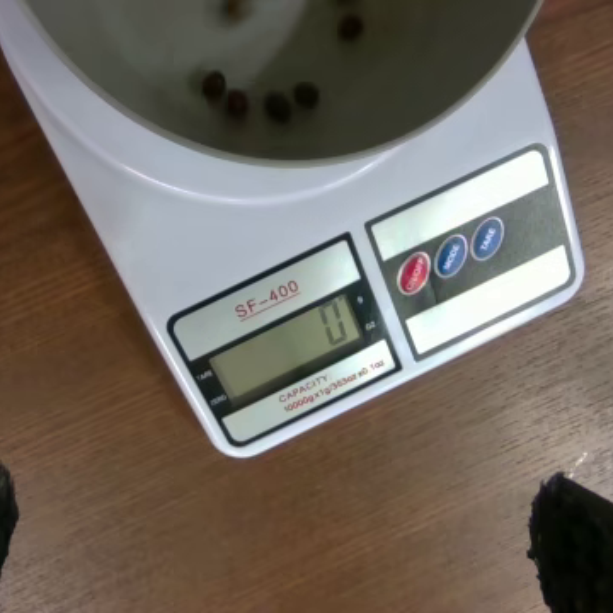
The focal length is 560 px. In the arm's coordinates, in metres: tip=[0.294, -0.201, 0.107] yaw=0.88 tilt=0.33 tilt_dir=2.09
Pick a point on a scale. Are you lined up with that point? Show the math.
Scale: pixel (300, 324)
Spot straight below the gripper: (247, 364)
Gap right in the picture ≈ 0.018 m
Gap up in the picture ≈ 0.014 m
Picture right, in the arm's axes = (cos(yaw), sin(yaw)) = (cos(0.88), sin(0.88)) = (0.637, 0.771)
Picture up, in the arm's axes = (-sin(yaw), cos(yaw)) = (-0.771, 0.637)
Move = gap right × picture right + gap up × picture up = 0.018 × (0.637, 0.771) + 0.014 × (-0.771, 0.637) = (0.001, 0.023) m
New position = tip + move = (0.294, -0.201) + (0.001, 0.023) = (0.295, -0.178) m
Length of the move = √(0.001² + 0.023²) = 0.023 m
Lined up (within 0.02 m)? 0.023 ≥ 0.02, so no
